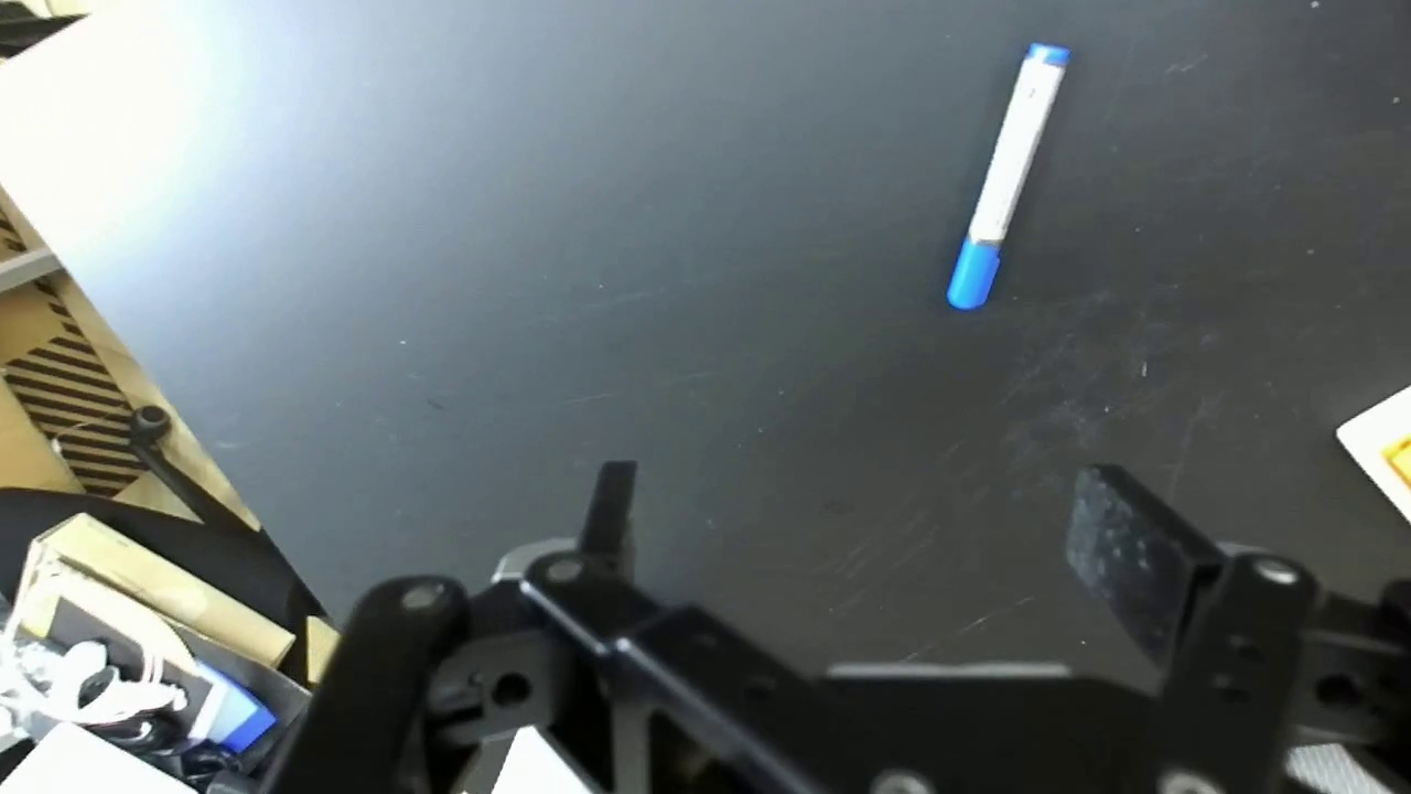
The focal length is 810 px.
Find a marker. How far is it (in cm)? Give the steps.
Pixel: (1045, 62)
Endpoints: (963, 308), (1050, 45)
Apparent size = √((1050 - 963)² + (308 - 45)²) = 277 px
True size ≈ 13.3 cm
Depth = focal length · true size / apparent size = 810 · 13.3 / 277 = 38.9 cm
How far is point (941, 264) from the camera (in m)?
0.44
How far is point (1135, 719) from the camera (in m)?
0.09
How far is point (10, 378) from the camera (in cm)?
139.8
